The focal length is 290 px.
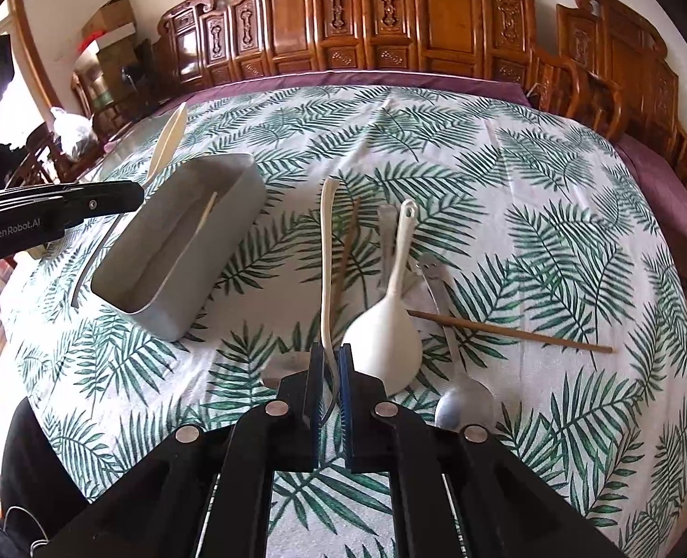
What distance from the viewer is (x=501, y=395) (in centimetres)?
16.5

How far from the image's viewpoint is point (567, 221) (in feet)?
0.80

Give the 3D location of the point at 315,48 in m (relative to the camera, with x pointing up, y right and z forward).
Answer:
(1.014, -0.110, 0.958)

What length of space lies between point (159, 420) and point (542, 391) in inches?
11.63

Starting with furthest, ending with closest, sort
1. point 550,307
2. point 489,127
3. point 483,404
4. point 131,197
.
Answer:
point 489,127
point 550,307
point 483,404
point 131,197

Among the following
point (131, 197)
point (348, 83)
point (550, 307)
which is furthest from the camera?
point (348, 83)

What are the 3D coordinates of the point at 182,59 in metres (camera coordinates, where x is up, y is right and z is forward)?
(1.324, -0.936, 1.132)

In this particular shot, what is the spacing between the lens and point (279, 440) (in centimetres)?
6.9

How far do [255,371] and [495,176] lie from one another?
32.7 cm

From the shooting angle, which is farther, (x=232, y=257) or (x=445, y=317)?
(x=232, y=257)

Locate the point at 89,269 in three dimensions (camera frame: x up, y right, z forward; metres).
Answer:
(0.015, -0.370, 0.298)

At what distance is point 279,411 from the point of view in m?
0.08

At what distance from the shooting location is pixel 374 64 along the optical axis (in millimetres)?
947

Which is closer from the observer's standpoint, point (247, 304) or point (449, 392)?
point (449, 392)

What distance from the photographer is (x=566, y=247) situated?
0.741ft

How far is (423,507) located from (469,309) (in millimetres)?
182

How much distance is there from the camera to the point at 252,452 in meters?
0.06

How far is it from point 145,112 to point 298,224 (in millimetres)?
1742

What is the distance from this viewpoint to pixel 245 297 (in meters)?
0.24

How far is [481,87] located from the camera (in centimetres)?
75.2

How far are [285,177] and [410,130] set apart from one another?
7.78 inches

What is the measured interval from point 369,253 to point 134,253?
25.4 cm

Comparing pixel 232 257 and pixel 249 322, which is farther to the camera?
pixel 232 257
